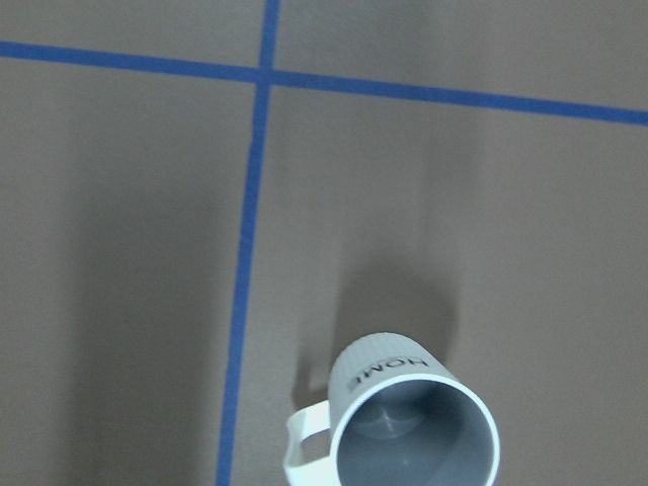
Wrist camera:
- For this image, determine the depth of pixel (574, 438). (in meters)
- 0.333 m
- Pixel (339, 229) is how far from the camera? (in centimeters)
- 31.7 cm
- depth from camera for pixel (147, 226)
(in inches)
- 12.3 in
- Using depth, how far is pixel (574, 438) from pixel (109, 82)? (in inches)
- 15.9 in
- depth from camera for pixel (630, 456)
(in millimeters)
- 335 mm
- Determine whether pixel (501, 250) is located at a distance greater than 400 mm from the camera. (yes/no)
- No
